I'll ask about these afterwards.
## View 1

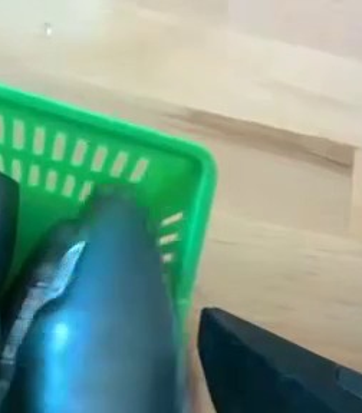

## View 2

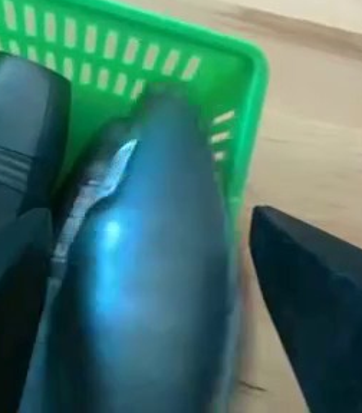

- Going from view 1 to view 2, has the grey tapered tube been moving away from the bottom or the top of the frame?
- the bottom
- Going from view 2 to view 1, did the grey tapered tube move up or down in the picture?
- down
